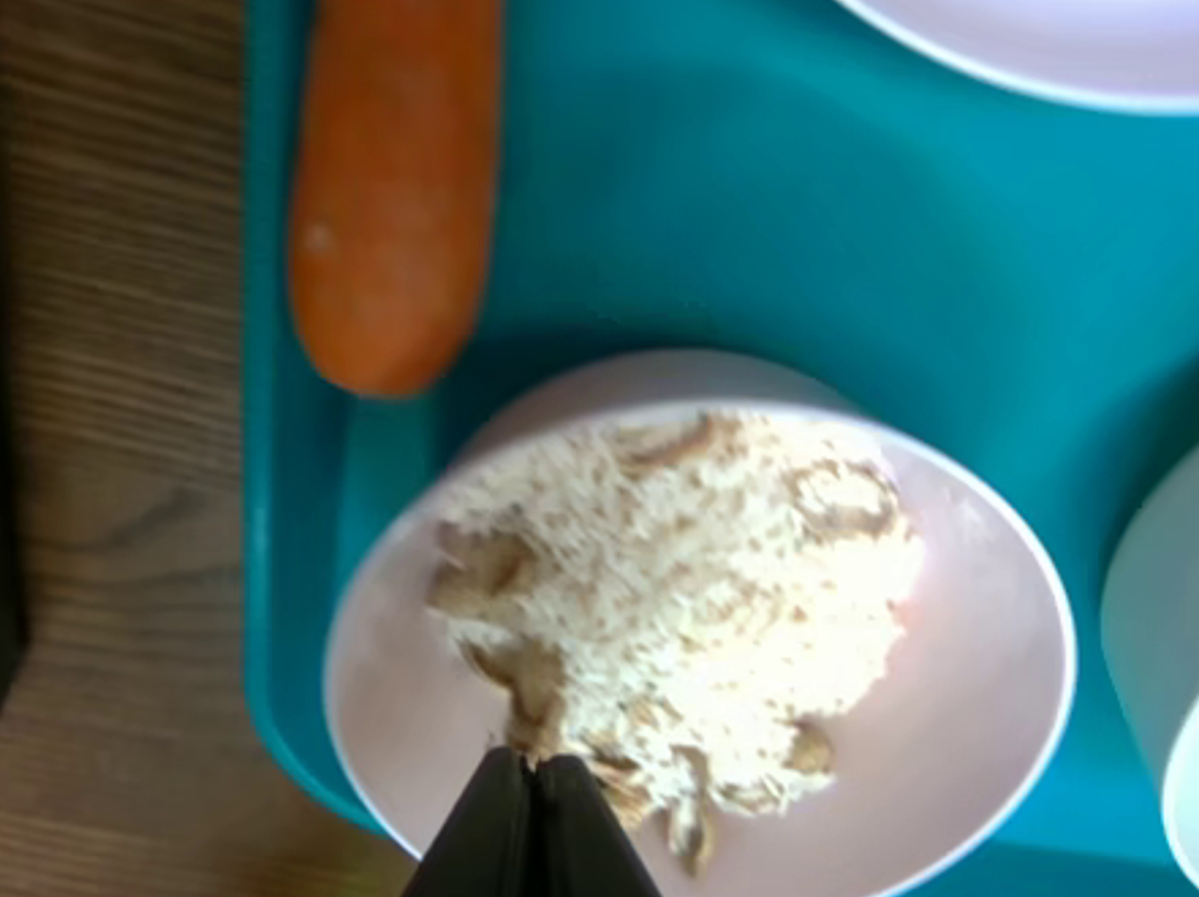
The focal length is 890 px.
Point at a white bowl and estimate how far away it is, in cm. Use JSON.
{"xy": [947, 743], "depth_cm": 16.4}
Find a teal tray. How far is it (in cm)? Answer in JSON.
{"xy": [1056, 273], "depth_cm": 15.1}
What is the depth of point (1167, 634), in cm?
15.0
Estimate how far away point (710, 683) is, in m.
0.166
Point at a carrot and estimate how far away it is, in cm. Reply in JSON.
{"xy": [403, 72], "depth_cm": 11.5}
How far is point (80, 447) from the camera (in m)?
0.180
